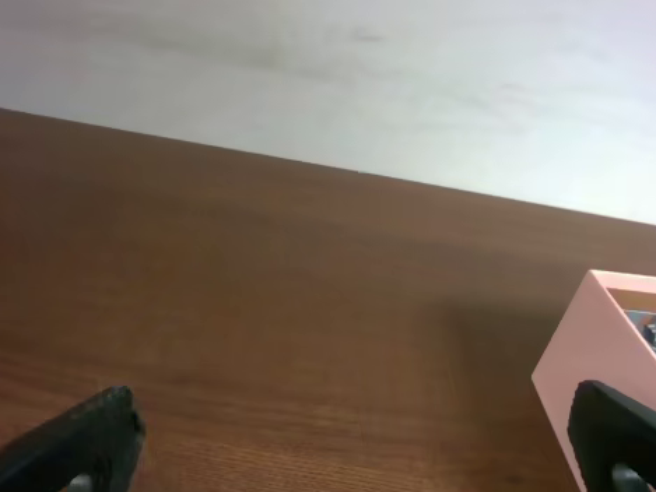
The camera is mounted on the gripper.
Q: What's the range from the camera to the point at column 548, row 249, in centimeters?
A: 50.7 centimeters.
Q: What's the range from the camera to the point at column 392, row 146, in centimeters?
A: 60.3 centimeters.
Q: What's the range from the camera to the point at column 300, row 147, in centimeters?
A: 62.3 centimeters.
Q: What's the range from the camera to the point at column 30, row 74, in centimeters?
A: 62.7 centimeters.
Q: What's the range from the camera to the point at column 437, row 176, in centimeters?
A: 61.5 centimeters.
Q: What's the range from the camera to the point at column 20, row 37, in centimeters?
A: 60.4 centimeters.
